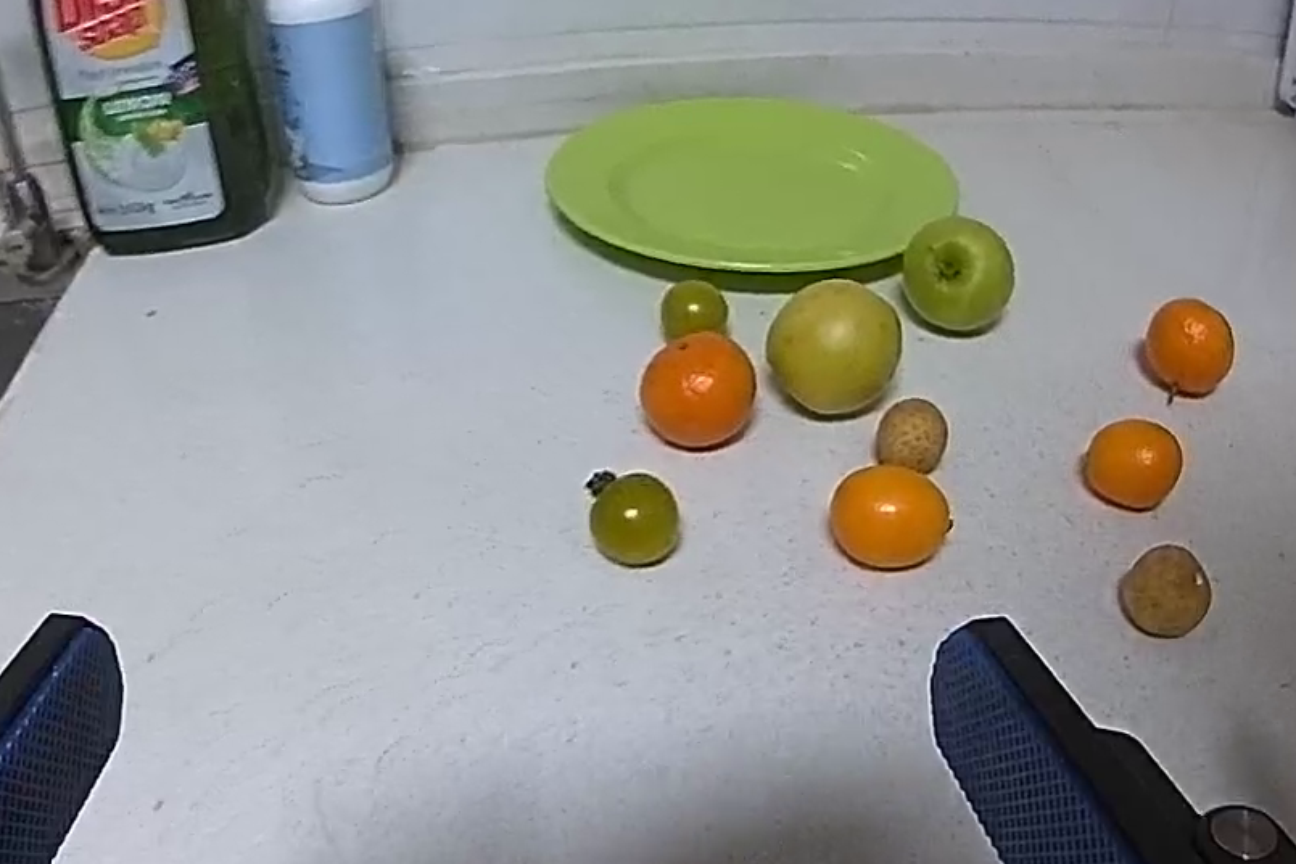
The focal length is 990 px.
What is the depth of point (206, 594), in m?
0.304
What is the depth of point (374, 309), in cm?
45.0
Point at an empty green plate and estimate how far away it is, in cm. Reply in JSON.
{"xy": [752, 181], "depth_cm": 52.9}
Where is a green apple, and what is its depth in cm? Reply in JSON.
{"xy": [958, 274], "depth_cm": 38.0}
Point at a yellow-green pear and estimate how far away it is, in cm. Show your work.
Location: (833, 349)
Opposite edges: (833, 280), (833, 419)
Size in the image = 419 - 280 = 139 px
Real size: about 5.0 cm
Depth = focal length * real size / size in the image = 990 * 5.0 / 139 = 35.6 cm
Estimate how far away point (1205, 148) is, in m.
0.567
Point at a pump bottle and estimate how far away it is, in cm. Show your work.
Location: (334, 73)
Opposite edges: (268, 49), (379, 29)
Size in the image = sqrt((379 - 268)^2 + (49 - 29)^2) = 113 px
Real size: about 6.1 cm
Depth = focal length * real size / size in the image = 990 * 6.1 / 113 = 53.4 cm
